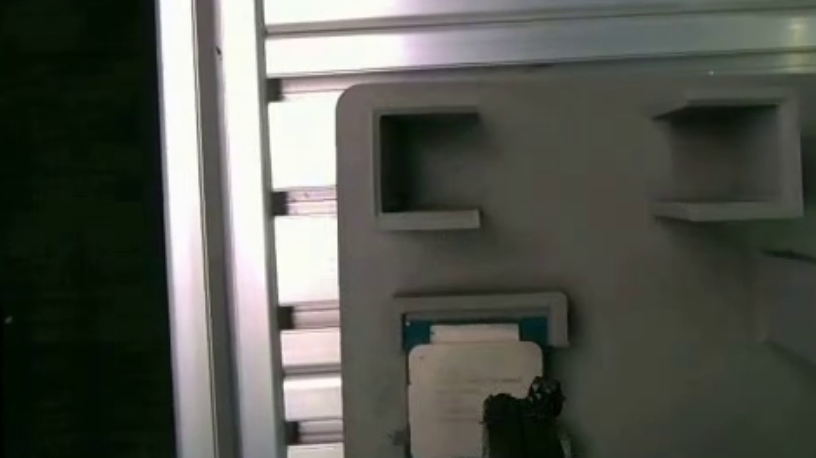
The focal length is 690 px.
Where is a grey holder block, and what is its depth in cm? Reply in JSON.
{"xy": [733, 168], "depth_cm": 23.3}
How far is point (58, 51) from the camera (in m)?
1.072
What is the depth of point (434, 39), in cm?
24.3
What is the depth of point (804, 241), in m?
0.238
